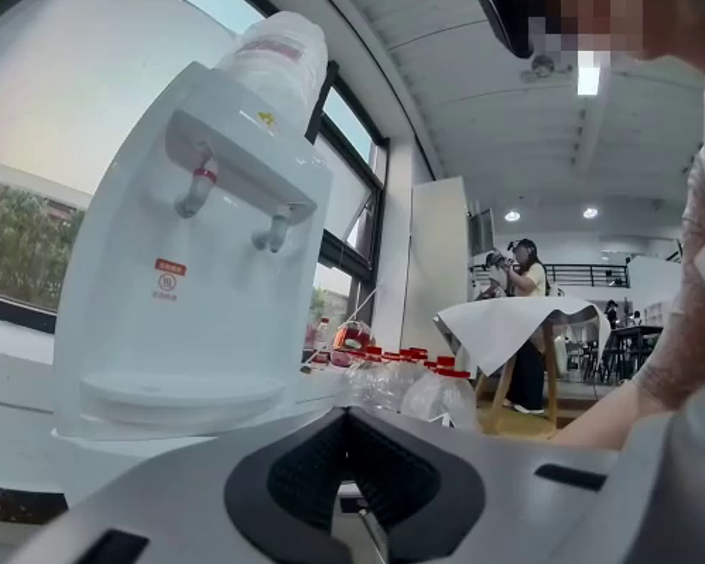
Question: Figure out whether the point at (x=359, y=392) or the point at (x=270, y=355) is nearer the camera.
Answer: point at (x=270, y=355)

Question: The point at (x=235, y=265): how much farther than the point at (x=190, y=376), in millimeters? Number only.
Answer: 65

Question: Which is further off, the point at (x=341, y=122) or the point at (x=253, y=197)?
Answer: point at (x=341, y=122)

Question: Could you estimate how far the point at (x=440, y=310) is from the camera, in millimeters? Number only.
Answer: 1372

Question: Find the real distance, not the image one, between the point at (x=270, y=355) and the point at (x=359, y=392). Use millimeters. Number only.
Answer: 626

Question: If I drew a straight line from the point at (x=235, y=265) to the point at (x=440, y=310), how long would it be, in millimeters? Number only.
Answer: 1354

